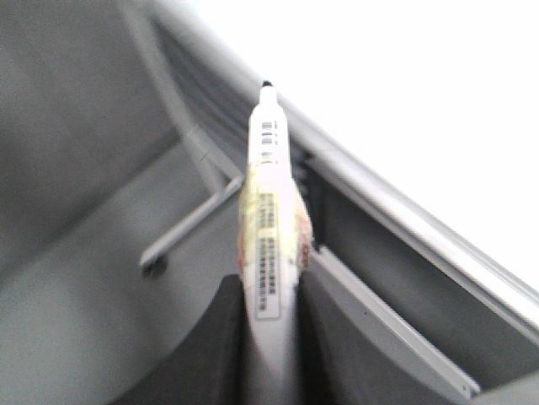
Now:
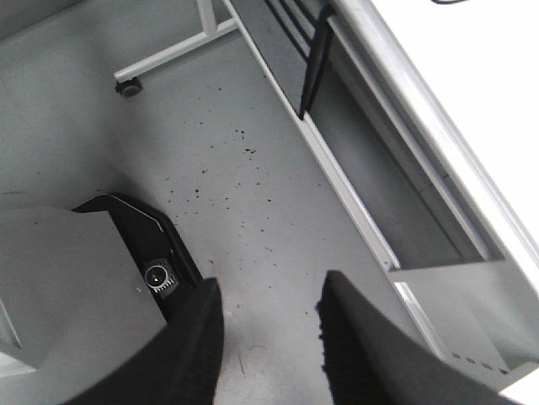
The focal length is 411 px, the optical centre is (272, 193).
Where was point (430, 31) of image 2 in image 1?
[391, 147]
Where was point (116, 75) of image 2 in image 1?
[142, 261]
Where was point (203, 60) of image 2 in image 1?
[219, 222]
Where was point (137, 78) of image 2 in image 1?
[162, 258]
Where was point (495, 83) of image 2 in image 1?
[474, 176]
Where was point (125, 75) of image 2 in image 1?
[150, 259]
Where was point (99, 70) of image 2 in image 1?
[127, 260]
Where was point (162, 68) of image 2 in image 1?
[184, 241]
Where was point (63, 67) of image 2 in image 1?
[94, 267]
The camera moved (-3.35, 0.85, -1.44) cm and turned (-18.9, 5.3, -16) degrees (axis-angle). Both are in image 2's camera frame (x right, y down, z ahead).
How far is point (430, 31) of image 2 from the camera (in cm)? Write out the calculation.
Same point in image 1: (391, 147)
Lens distortion: small
Corrected for the turn = (391, 147) rotated by (18.9, -5.3, 16) degrees = (387, 37)
Parallax in x = 387 - 430 = -43 px
Pixels from centre = 387 - 272 = 115 px
Depth = (focal length * move right - pixels from centre * move ahead) / parallax = (411 * (-3.35) - 115 * (-1.44)) / (-43) = (-1376.85 - (-165.6)) / (-43) = -1211.25 / (-43) = 28.2 cm
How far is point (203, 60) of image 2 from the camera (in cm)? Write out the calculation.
Same point in image 1: (219, 222)
Lens distortion: small
Corrected for the turn = (219, 222) rotated by (18.9, -5.3, 16) degrees = (190, 62)
Parallax in x = 190 - 203 = -13 px
Pixels from centre = 190 - 272 = -82 px
Depth = (focal length * move right - pixels from centre * move ahead) / parallax = (411 * (-3.35) - (-82) * (-1.44)) / (-13) = (-1376.85 - 118.08) / (-13) = -1494.93 / (-13) = 115.0 cm
